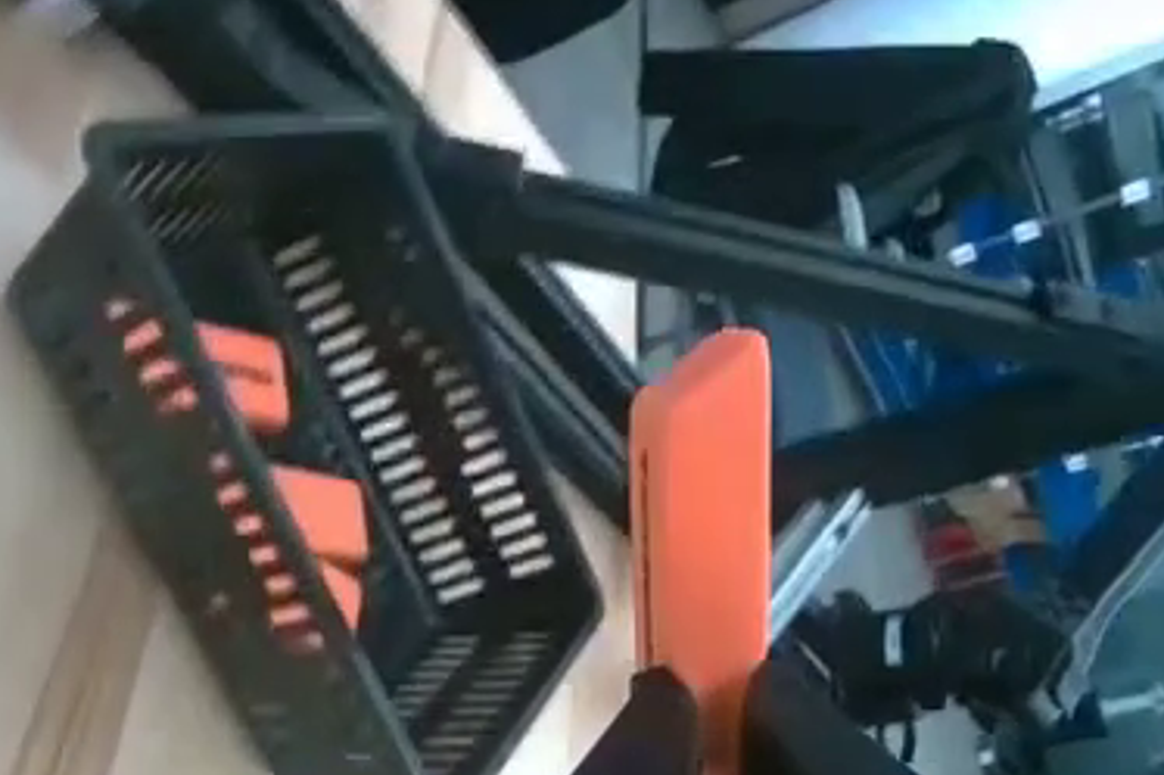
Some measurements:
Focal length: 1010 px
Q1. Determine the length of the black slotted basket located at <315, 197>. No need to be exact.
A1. about 15 cm

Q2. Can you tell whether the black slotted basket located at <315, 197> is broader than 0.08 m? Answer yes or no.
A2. yes

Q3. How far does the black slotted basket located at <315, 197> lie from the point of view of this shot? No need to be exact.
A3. about 26 cm

